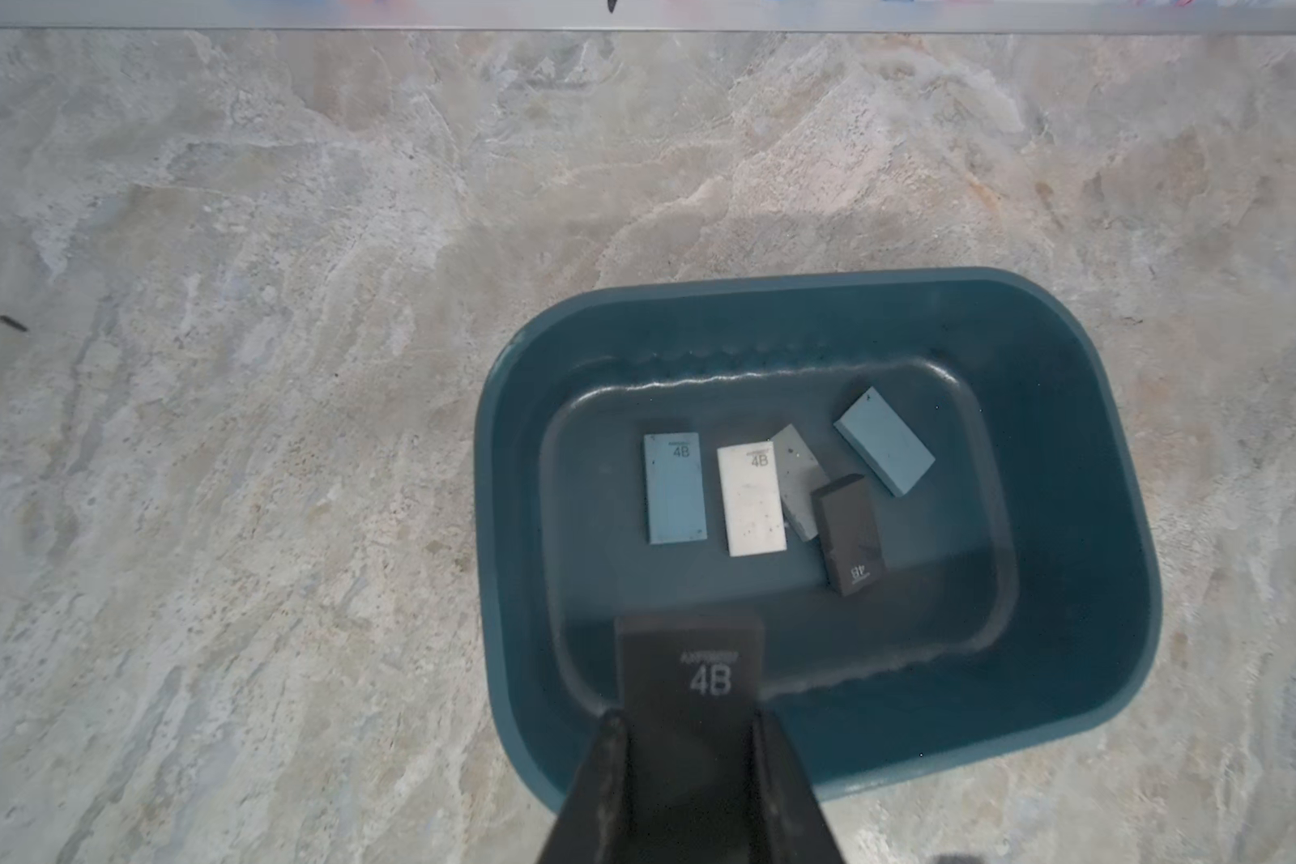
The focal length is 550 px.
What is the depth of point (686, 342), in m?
0.227
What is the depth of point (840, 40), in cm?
31.5
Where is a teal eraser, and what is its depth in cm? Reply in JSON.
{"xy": [884, 440], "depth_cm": 25.6}
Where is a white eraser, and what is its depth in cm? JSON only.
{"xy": [752, 500], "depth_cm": 23.2}
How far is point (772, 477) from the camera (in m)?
0.233
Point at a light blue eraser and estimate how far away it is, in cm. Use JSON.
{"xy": [675, 488], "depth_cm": 23.3}
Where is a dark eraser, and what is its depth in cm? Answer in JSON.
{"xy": [850, 543], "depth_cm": 23.6}
